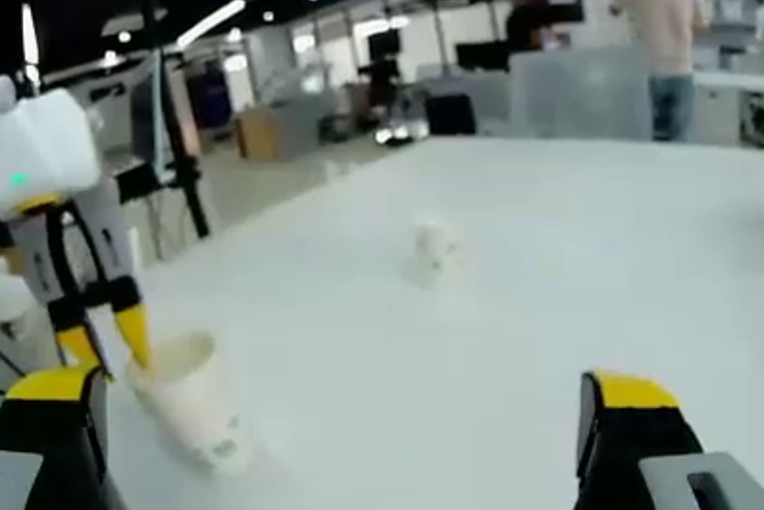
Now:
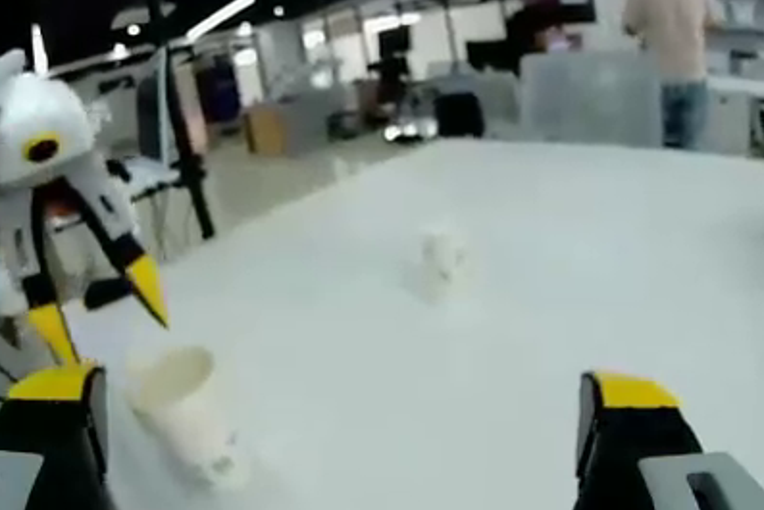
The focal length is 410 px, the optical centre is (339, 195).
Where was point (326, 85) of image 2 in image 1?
[316, 89]
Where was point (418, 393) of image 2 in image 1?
[414, 378]
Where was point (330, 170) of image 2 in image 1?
[321, 172]
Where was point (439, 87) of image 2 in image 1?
[430, 89]
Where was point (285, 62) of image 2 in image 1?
[275, 67]
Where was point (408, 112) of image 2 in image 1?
[399, 115]
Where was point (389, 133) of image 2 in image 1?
[380, 136]
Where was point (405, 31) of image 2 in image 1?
[394, 34]
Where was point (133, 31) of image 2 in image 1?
[124, 38]
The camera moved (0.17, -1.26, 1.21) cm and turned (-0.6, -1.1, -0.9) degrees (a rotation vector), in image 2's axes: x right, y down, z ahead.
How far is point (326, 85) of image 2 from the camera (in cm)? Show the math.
Match in image 1: (316, 89)
Lens distortion: small
With the camera's turn undone = (316, 89) rotated by (0.6, 1.1, 0.9) degrees = (326, 84)
Shift in y = 84 - 85 = -1 px, too small to triangulate
Depth by eye ~ 523.6 cm
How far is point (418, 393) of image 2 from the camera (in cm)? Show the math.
Match in image 1: (414, 378)
Lens distortion: too large to triangulate
Depth by eye ~ 32.7 cm
